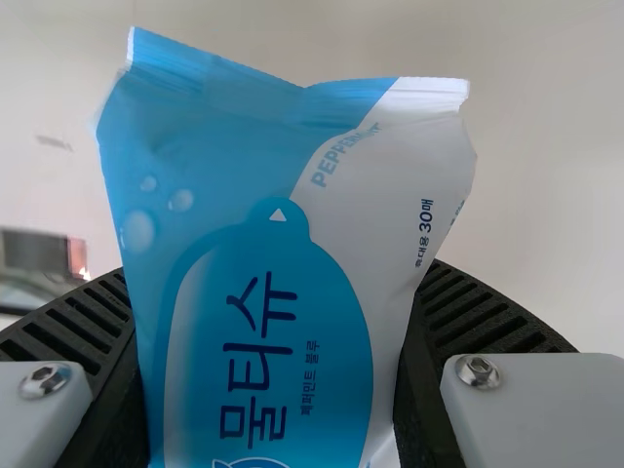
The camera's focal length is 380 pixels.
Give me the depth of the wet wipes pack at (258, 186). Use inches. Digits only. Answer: 2.9
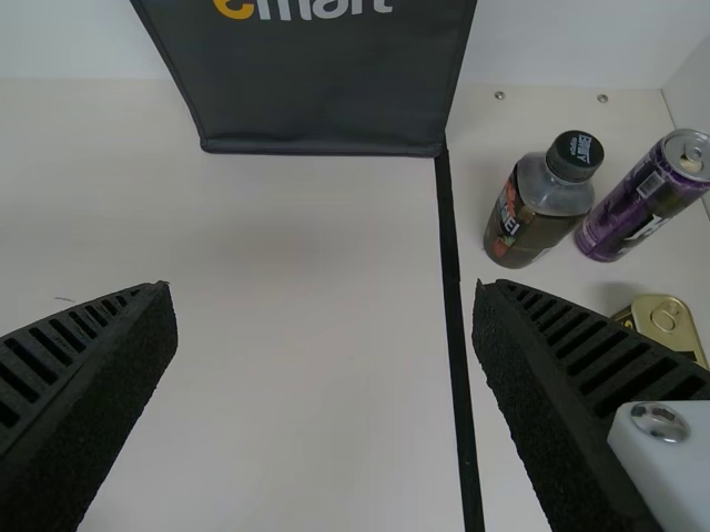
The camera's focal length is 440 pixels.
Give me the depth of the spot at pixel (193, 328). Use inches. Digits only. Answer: 17.6
